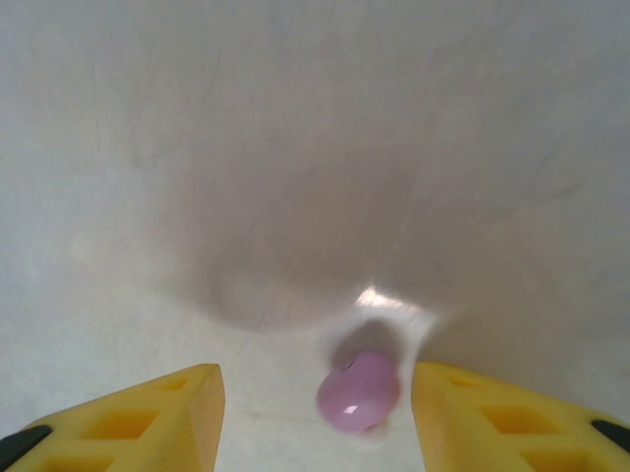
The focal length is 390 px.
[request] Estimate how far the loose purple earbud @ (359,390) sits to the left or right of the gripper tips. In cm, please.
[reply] Right: 1.0 cm
